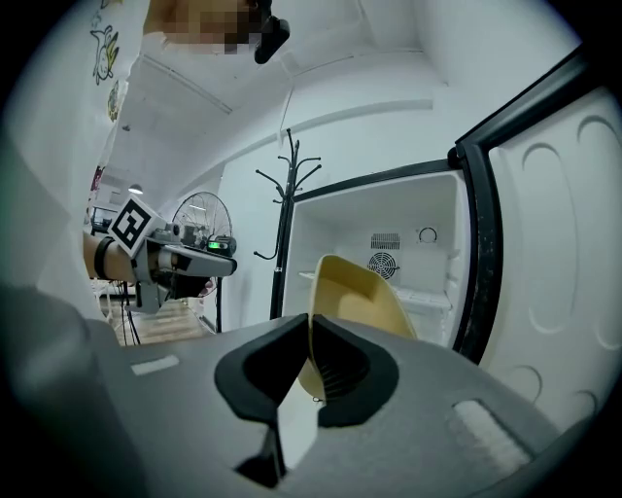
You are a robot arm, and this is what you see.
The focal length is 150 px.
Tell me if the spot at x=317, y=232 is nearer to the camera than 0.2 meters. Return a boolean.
False

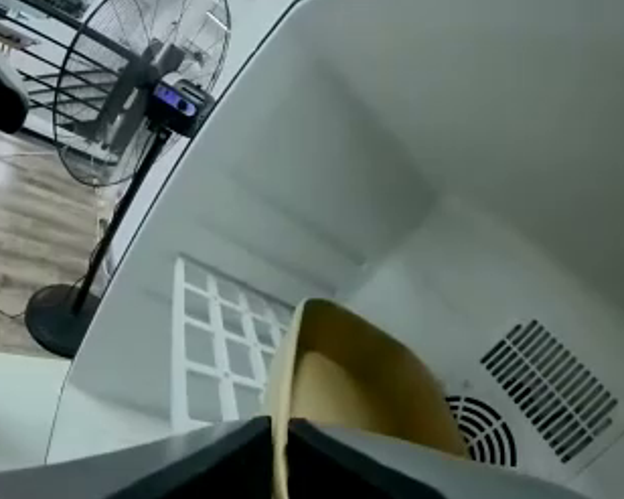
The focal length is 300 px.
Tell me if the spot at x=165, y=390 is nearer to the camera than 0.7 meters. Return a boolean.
True

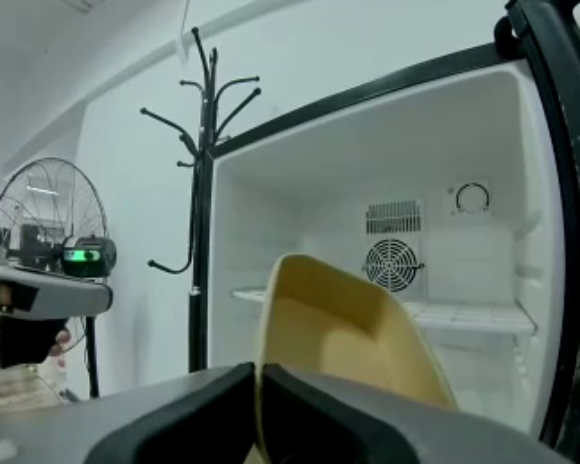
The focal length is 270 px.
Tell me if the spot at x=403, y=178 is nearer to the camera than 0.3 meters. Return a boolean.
False

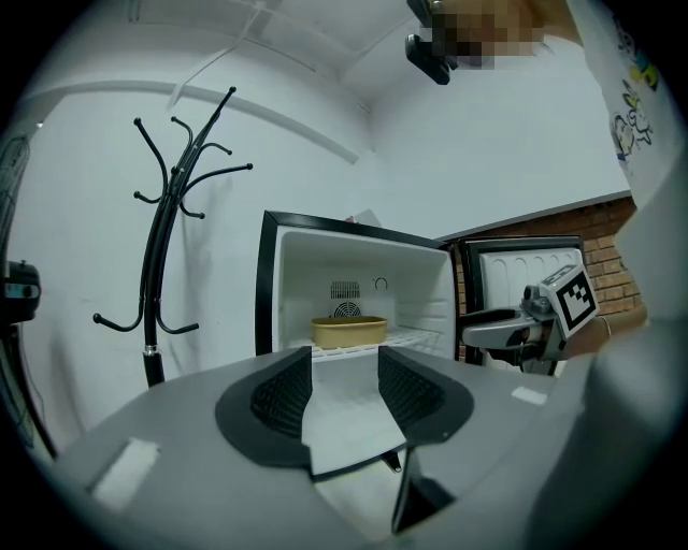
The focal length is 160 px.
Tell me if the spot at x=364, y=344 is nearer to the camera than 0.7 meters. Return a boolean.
True

